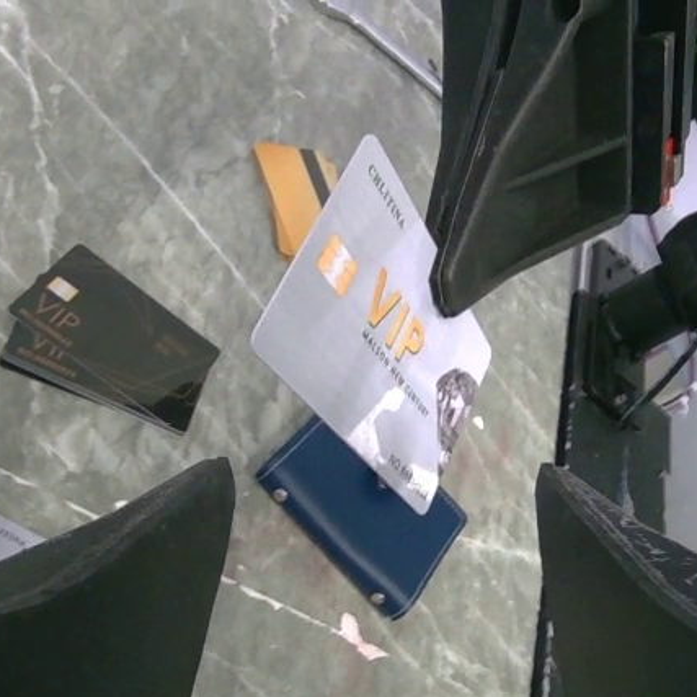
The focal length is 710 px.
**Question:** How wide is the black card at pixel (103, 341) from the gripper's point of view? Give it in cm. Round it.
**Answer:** The estimated width of the black card at pixel (103, 341) is 9 centimeters.

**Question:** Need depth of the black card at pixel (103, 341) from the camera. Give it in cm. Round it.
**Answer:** The black card at pixel (103, 341) appears at a camera distance of 33 centimeters.

